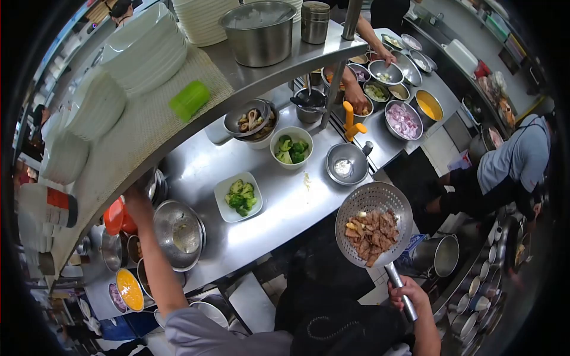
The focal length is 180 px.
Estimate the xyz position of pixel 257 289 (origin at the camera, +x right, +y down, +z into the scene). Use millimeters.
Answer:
(-185, 768, 1058)

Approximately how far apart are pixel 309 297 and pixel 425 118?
1.386 meters

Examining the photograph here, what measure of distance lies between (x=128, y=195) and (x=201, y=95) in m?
0.340

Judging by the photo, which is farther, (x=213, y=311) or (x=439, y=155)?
(x=439, y=155)

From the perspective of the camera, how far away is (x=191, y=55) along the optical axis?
27.6 centimetres

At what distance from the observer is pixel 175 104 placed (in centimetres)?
20.4

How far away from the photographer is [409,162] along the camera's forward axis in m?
1.547

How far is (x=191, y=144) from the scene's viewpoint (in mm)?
688

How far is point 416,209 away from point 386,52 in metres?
1.412

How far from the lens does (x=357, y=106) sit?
22.73 inches

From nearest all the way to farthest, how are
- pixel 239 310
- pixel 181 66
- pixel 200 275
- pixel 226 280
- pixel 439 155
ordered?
pixel 181 66
pixel 200 275
pixel 226 280
pixel 239 310
pixel 439 155

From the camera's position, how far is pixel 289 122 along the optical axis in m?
0.688

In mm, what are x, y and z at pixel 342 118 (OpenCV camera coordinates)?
(235, -238, 696)

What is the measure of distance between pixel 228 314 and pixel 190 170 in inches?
23.08

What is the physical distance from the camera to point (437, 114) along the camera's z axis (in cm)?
60.2

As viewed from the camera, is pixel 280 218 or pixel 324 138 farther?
pixel 324 138

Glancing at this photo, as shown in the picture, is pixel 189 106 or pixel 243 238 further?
pixel 243 238

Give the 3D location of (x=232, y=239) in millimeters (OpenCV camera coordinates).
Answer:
(-186, 225, 603)

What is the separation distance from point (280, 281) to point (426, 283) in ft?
4.264

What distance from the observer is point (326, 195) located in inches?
24.19

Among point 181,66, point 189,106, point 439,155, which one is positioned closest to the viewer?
point 189,106

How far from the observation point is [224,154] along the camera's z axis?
676 mm

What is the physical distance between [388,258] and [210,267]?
23.15 inches
